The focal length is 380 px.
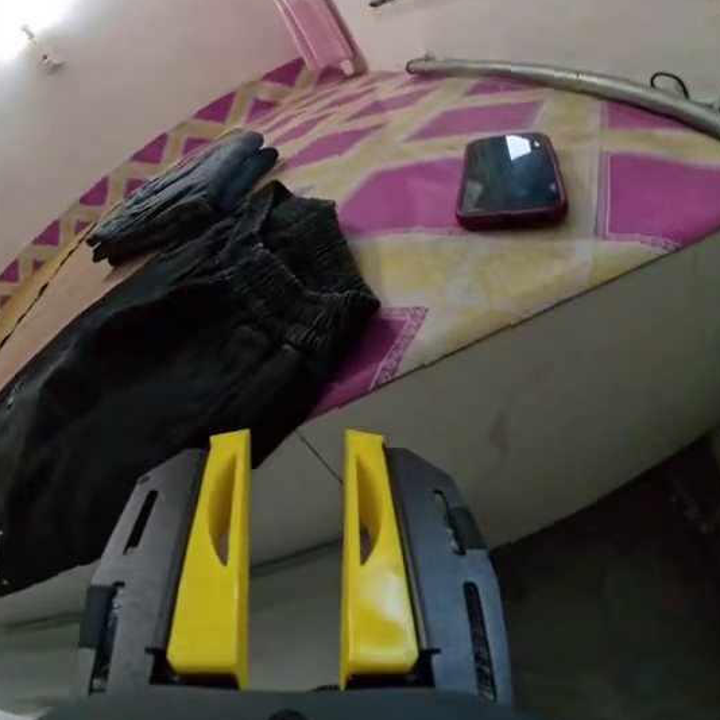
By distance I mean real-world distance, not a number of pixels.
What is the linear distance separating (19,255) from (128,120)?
109.2cm

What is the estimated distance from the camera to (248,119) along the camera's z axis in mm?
1803

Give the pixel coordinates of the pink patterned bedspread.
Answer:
[486,279]

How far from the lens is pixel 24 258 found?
1789 millimetres

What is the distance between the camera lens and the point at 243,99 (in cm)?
173.5

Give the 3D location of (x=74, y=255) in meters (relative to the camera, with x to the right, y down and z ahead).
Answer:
(-1.159, -0.499, 1.308)

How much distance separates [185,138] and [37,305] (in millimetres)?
1256

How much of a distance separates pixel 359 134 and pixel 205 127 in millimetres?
1522

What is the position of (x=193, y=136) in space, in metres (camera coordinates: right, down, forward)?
(-0.823, -1.236, 1.774)

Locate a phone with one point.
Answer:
(511, 181)

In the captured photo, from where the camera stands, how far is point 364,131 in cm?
73.6

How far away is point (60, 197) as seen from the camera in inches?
66.63

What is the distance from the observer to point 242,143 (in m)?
0.71

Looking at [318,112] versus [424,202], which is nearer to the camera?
[424,202]

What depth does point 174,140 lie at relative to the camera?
1751mm

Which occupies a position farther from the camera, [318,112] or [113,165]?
[113,165]

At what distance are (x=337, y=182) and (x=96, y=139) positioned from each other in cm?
194.4

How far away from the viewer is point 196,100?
1.67 meters
